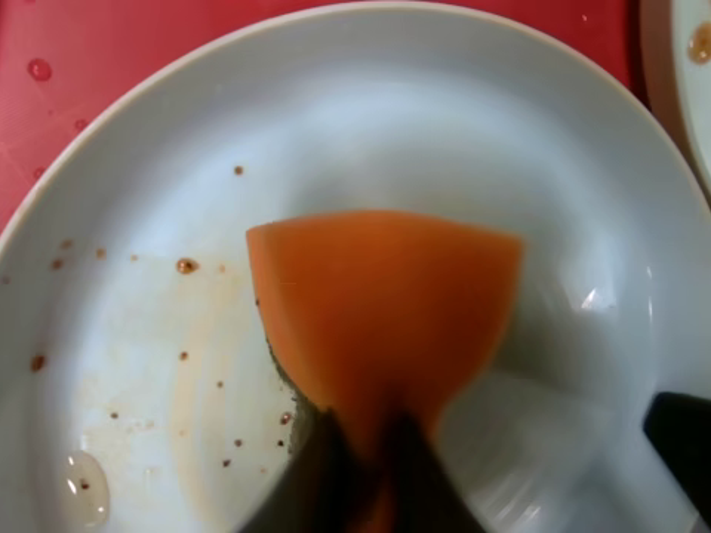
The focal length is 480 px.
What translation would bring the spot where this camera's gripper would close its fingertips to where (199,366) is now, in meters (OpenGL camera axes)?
(-0.038, 0.011, -0.019)

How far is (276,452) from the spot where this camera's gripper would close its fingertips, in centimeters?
3.7

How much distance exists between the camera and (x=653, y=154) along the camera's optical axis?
0.394ft

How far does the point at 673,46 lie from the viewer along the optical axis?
0.120 meters

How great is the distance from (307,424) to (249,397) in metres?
0.017

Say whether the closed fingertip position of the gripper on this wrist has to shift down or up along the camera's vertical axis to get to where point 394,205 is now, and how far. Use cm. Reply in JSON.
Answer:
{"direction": "up", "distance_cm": 4.9}

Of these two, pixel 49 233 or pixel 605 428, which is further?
pixel 605 428

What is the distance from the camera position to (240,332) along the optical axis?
0.377ft

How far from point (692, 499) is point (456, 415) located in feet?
0.225

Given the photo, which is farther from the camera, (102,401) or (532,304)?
(532,304)

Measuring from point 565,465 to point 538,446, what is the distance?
0.012 m

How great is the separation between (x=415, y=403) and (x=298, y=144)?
0.063 metres

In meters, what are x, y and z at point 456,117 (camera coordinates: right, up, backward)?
(0.025, 0.037, -0.118)

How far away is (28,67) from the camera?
98mm

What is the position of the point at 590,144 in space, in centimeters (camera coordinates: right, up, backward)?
(6.1, 3.2, -12.2)

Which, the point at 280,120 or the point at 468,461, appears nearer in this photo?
the point at 280,120

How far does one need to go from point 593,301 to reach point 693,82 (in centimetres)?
6.9

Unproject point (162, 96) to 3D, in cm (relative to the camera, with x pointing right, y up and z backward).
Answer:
(-3.7, 3.3, -9.4)

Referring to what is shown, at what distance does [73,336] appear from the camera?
0.346ft

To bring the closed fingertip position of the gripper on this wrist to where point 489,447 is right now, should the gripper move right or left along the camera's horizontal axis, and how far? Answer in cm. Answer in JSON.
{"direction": "right", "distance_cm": 3.7}

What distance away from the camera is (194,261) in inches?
4.32

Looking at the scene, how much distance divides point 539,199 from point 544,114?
0.022m

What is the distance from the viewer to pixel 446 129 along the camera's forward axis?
0.389ft

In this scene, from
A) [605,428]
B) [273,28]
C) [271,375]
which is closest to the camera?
[273,28]

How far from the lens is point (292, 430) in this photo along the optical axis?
12.2 cm

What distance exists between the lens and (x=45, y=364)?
0.104m

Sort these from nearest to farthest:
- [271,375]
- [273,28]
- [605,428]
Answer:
[273,28] < [271,375] < [605,428]
